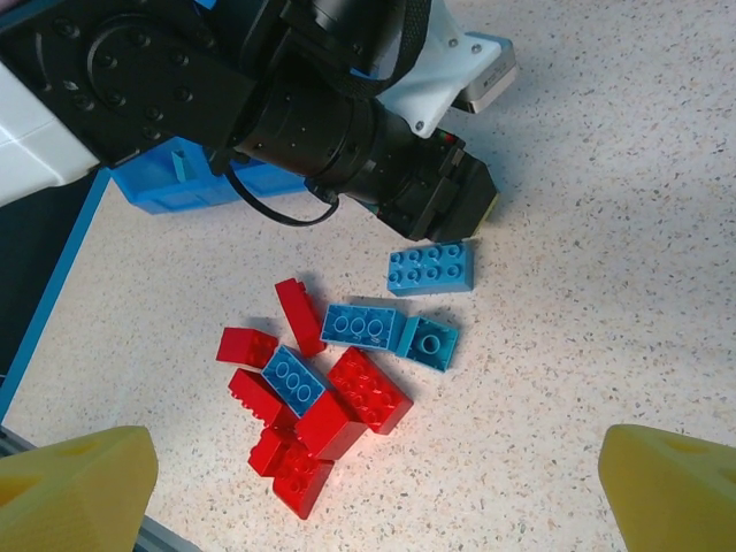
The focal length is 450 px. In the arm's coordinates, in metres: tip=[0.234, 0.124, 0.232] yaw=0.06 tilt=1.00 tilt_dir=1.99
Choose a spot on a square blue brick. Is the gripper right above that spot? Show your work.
Square blue brick: pixel (428, 342)
Going straight down, the gripper lands at: (558, 478)
Gap right in the image ≈ -0.071 m
Gap up in the image ≈ 0.092 m
Image right, in the arm's axes = (cos(yaw), sin(yaw)) = (cos(0.06), sin(0.06)) = (0.998, 0.060)
Image up, in the arm's axes = (-sin(yaw), cos(yaw)) = (-0.060, 0.998)
Move = gap right × image right + gap up × image up = -0.071 × (0.998, 0.060) + 0.092 × (-0.060, 0.998) = (-0.076, 0.088) m
Goal = tip + move = (0.234, 0.124) + (-0.076, 0.088) = (0.158, 0.212) m
Length of the move = √((-0.076)² + 0.088²) = 0.116 m
Lined up (within 0.02 m)? 0.116 ≥ 0.02, so no
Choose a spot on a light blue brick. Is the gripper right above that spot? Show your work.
Light blue brick: pixel (432, 269)
Going straight down, the gripper lands at: (558, 478)
Gap right in the image ≈ -0.060 m
Gap up in the image ≈ 0.144 m
Image right, in the arm's axes = (cos(yaw), sin(yaw)) = (cos(0.06), sin(0.06)) = (0.998, 0.060)
Image up, in the arm's axes = (-sin(yaw), cos(yaw)) = (-0.060, 0.998)
Move = gap right × image right + gap up × image up = -0.060 × (0.998, 0.060) + 0.144 × (-0.060, 0.998) = (-0.069, 0.140) m
Goal = tip + move = (0.234, 0.124) + (-0.069, 0.140) = (0.165, 0.264) m
Length of the move = √((-0.069)² + 0.140²) = 0.156 m
Lined up (within 0.02 m)? 0.156 ≥ 0.02, so no
